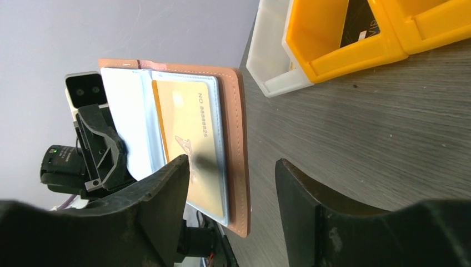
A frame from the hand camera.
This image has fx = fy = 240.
Prompt: Facing the same way as the lens, would the black VIP card at pixel (360, 28) be off to your right or left?
Response: right

Prompt: With image rows numbered from the top starting at zero, is the row number of the black VIP card at pixel (360, 28) smaller than that of the leather at pixel (228, 75)?
Response: yes

Prompt: Advising a photographer using on-camera flash on two matching objects: which risks being underexposed, the black VIP card at pixel (360, 28) or the leather at pixel (228, 75)?
Response: the black VIP card

Prompt: Which way does the leather at pixel (228, 75) slide in the picture if it's pulled away from the black VIP card at pixel (360, 28), right or left?
Response: left

Prompt: If objects were handed over in order from the top of the image to the bottom, which of the leather at pixel (228, 75) or the black VIP card at pixel (360, 28) would be handed over last?
Response: the leather

